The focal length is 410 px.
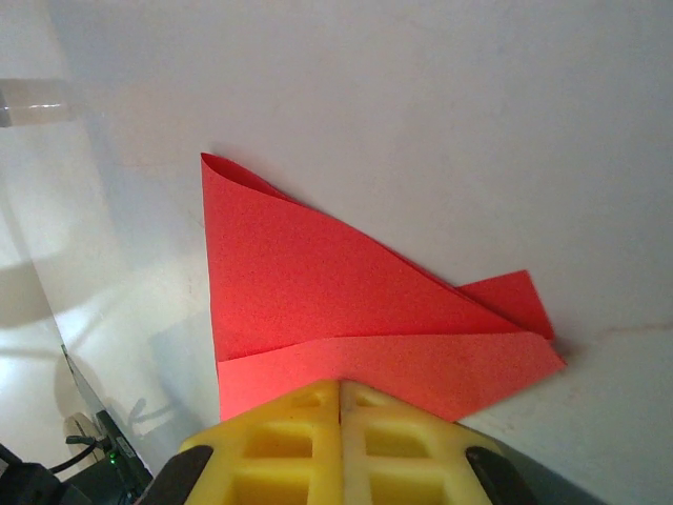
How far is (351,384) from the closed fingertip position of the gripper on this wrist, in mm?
11

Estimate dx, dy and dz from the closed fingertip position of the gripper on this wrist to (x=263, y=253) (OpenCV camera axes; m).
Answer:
(-0.018, -0.034, 0.002)

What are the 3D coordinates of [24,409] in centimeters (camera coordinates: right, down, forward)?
(-47.2, 23.9, 62.3)

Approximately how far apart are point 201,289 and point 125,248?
0.079 meters

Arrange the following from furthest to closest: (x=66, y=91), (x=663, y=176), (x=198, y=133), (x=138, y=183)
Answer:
(x=66, y=91) → (x=138, y=183) → (x=198, y=133) → (x=663, y=176)

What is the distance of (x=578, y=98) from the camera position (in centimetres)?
4.4

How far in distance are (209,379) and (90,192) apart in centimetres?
12.0

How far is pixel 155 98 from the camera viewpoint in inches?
4.70

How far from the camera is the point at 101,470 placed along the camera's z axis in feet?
1.323

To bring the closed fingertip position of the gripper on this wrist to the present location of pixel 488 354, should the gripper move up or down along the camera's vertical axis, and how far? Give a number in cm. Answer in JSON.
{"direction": "up", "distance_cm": 1.9}

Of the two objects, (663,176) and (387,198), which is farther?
(387,198)

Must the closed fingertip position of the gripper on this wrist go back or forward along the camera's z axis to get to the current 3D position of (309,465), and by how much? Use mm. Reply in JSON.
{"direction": "back", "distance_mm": 35}

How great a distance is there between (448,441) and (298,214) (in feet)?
0.159

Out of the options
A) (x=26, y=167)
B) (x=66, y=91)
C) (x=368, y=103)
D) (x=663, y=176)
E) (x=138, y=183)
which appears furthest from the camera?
(x=26, y=167)

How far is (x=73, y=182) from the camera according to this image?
234mm

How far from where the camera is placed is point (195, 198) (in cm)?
12.1

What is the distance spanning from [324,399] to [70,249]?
12.21 inches

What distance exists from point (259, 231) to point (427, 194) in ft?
0.147

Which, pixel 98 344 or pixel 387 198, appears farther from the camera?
pixel 98 344

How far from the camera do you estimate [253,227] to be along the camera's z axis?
94 millimetres

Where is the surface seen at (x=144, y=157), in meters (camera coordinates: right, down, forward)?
(-0.065, -0.032, 0.140)

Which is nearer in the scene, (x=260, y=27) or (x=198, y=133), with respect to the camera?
(x=260, y=27)

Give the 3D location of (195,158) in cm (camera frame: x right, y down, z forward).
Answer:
(-3.8, -2.6, 11.2)

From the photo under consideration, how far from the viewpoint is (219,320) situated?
0.403 ft

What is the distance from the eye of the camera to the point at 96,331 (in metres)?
0.349

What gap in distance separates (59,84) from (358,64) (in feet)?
0.626

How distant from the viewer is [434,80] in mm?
55
